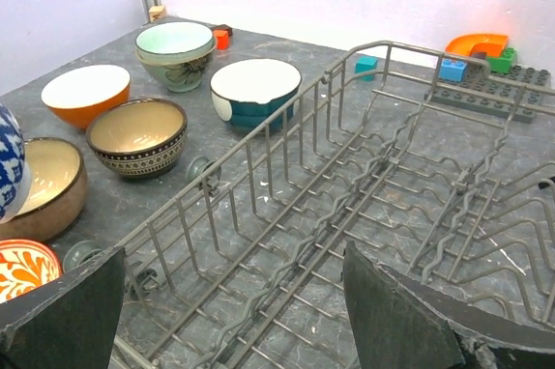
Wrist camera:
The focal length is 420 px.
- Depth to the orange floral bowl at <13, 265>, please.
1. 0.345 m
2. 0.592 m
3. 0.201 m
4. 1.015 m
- 1
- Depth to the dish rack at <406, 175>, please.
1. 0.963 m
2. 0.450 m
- 2
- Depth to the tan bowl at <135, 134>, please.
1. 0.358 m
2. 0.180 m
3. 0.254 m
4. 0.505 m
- 4
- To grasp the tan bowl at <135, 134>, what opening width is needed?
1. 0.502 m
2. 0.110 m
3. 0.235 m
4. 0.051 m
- 2
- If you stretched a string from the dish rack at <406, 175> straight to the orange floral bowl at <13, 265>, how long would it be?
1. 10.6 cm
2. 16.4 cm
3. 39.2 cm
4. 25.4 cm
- 3
